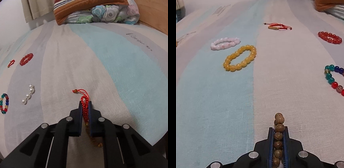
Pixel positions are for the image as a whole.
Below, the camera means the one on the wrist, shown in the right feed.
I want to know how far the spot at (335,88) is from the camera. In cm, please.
about 15.3 centimetres
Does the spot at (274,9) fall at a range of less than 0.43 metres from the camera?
no
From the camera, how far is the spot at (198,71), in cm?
about 21.4 centimetres
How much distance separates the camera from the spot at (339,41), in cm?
about 27.0 centimetres
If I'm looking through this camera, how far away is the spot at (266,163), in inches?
about 2.6 inches
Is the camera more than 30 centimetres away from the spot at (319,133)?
no
